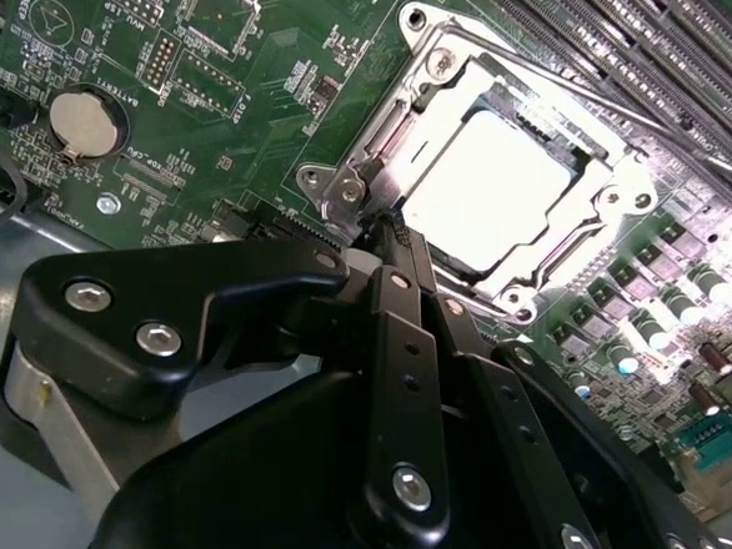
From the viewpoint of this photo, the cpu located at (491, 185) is 15.6 cm away.
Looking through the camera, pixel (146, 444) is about 6.8 cm away.
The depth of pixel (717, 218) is 17.0 cm.
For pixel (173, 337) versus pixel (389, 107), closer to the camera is pixel (173, 337).
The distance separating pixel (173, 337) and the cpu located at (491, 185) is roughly 11.4 cm.
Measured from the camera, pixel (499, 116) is 14.5 cm away.
